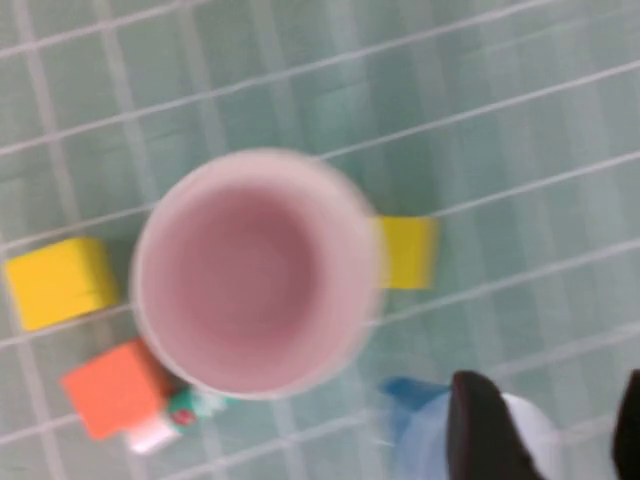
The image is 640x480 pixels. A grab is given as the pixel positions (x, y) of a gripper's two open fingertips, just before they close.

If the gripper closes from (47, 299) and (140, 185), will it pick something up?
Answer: No

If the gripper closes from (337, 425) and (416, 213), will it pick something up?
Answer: No

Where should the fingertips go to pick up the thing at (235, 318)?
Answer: [[146, 352], [376, 309]]

